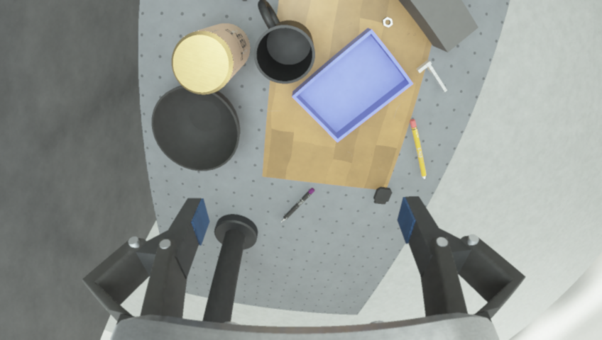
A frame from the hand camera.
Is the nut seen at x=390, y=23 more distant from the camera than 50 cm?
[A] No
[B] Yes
A
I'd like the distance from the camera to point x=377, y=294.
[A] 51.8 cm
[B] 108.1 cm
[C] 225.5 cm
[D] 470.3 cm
C
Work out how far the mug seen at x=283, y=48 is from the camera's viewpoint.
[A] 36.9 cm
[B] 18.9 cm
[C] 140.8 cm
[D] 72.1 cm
A
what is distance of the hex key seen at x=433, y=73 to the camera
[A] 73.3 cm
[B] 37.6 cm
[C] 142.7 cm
B
